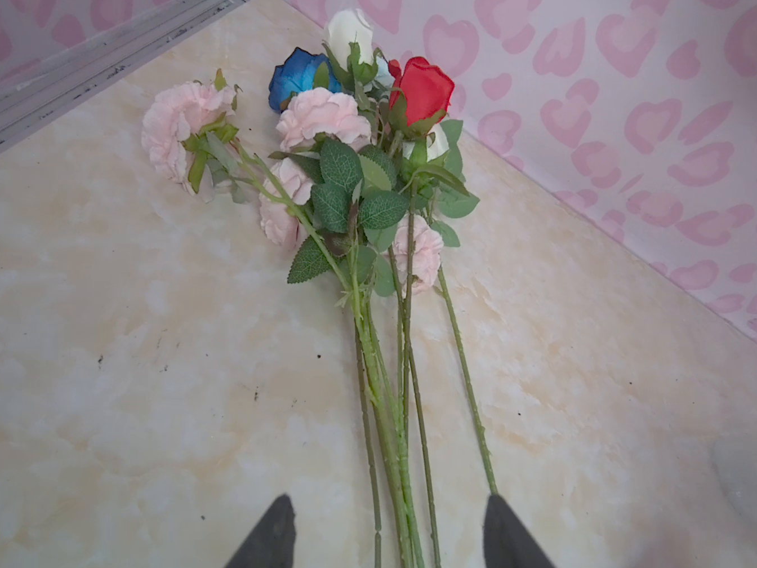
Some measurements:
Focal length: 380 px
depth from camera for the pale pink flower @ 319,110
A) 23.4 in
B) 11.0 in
B) 11.0 in
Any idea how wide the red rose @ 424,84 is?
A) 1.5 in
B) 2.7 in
A) 1.5 in
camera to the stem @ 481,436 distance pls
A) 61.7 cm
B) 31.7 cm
B) 31.7 cm
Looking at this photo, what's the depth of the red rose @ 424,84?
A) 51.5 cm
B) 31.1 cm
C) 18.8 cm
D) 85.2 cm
B) 31.1 cm
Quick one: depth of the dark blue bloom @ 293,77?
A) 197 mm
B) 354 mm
B) 354 mm
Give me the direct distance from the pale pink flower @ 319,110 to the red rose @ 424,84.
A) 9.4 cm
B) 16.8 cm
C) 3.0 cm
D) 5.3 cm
A) 9.4 cm
